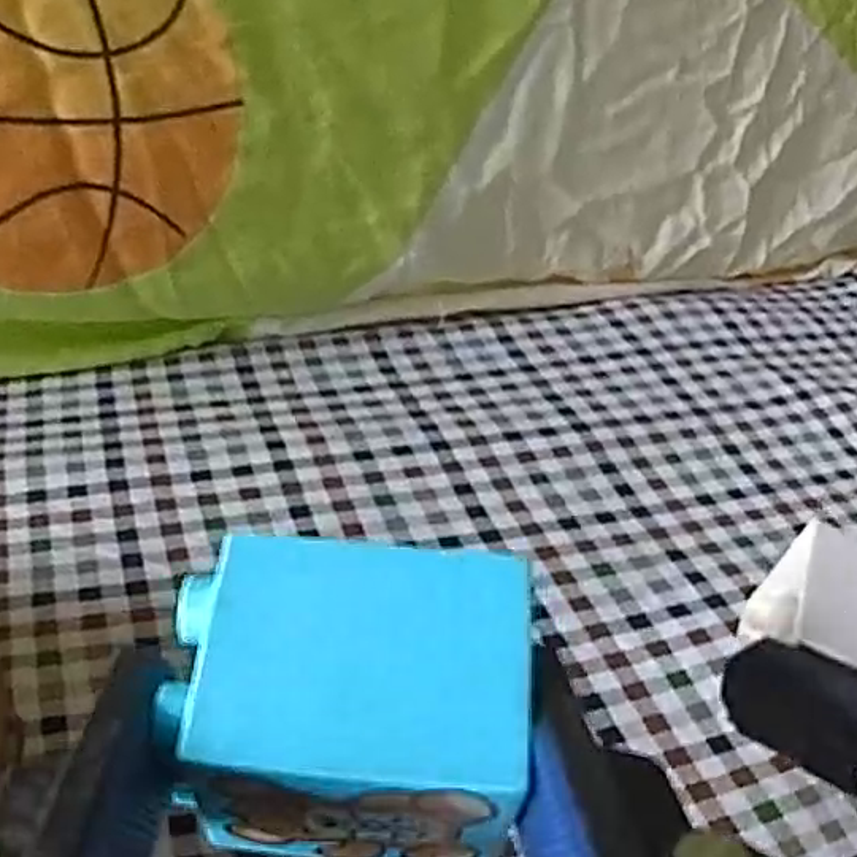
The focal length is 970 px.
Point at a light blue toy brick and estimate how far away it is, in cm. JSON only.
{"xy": [348, 714], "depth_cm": 10.2}
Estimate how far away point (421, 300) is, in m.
0.398
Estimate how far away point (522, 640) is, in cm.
10.8
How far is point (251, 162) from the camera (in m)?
0.328
